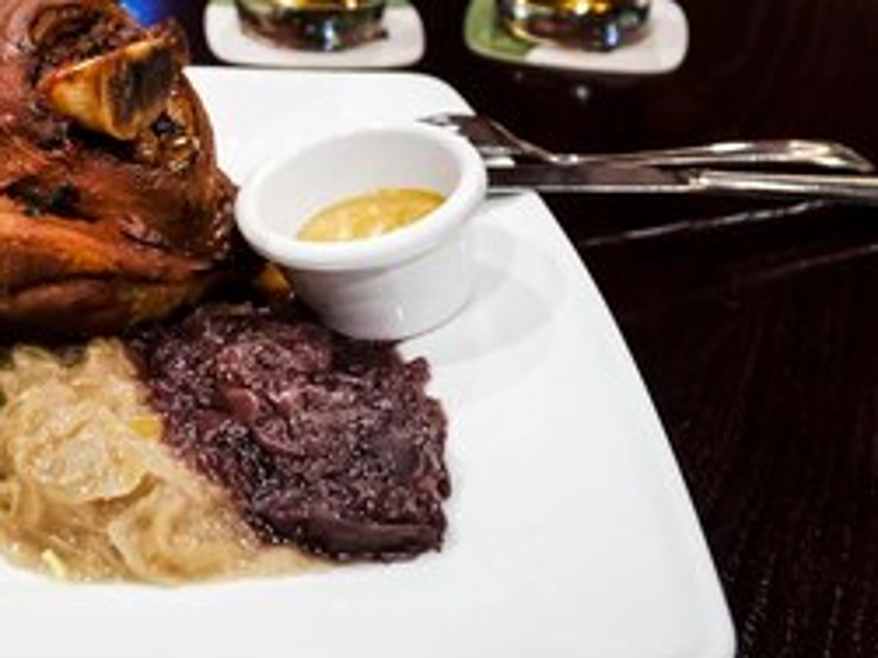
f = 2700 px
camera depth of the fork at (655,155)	81 cm
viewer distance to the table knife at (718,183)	78 cm
